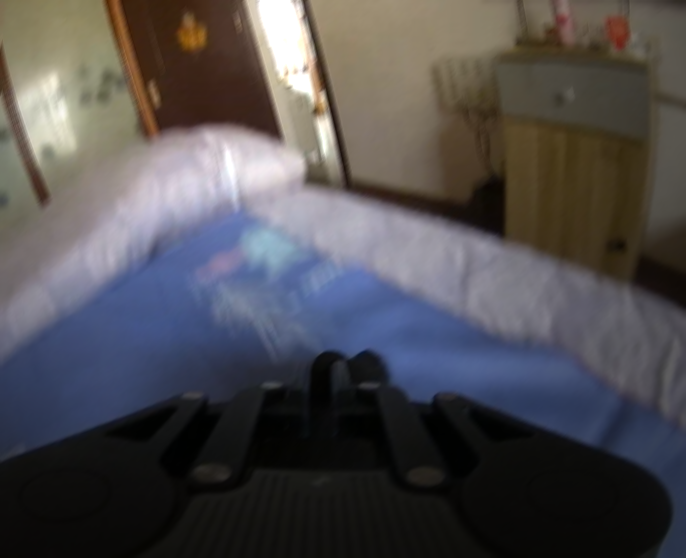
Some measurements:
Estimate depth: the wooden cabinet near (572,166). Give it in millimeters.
729mm

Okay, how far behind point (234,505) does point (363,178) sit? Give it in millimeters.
1914mm

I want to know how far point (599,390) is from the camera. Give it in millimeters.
245mm

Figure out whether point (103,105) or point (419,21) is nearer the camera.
point (419,21)

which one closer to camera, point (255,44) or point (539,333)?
point (539,333)

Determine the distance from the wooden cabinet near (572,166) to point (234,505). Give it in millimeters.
957mm

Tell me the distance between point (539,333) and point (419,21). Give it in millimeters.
1293mm

